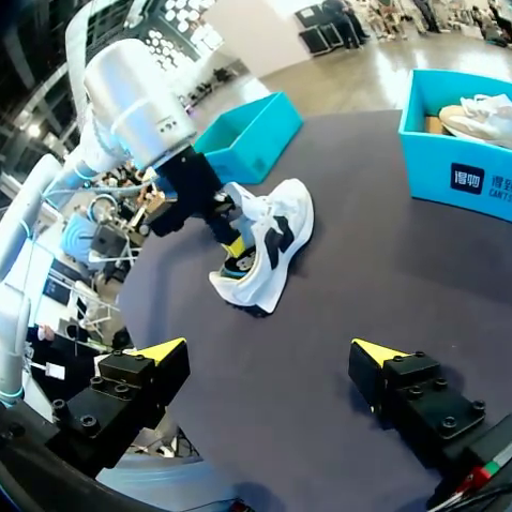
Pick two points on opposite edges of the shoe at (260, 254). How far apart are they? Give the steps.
Real span ≈ 21.1 cm
Edges: (251, 307), (271, 193)
Apparent span = √((271 − 251)² + (307 − 193)²) = 116 px
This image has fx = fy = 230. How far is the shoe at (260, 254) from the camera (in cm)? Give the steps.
Distance from the camera = focal length × real span ÷ apparent span = 230 × 21.1 ÷ 116 = 41.8 cm
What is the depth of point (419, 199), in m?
0.331
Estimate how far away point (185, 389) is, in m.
0.430
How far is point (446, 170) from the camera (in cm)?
23.9
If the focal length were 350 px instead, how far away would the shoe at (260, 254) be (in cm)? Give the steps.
Distance from the camera = focal length × real span ÷ apparent span = 350 × 21.1 ÷ 116 = 63.7 cm
